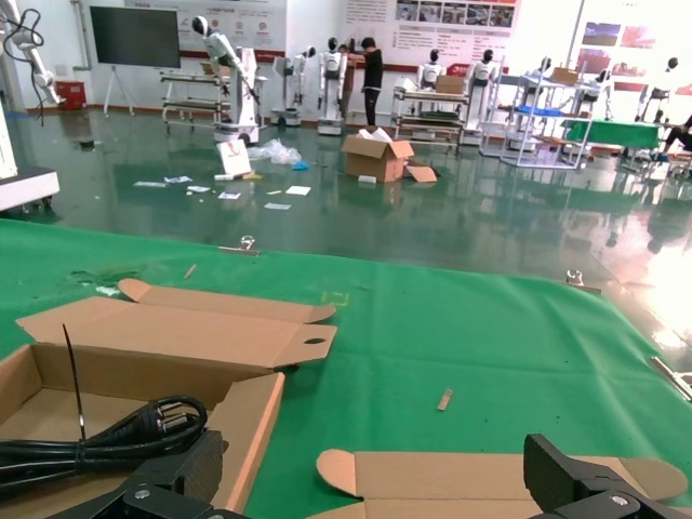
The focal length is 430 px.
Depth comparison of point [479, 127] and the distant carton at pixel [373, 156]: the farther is point [479, 127].
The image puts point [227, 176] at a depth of 3.82 m.
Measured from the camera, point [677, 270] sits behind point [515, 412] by 2.29 m.
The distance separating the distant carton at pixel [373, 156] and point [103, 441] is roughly 3.91 m.
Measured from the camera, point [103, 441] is 0.33 m away.
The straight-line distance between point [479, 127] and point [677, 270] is 3.21 m.
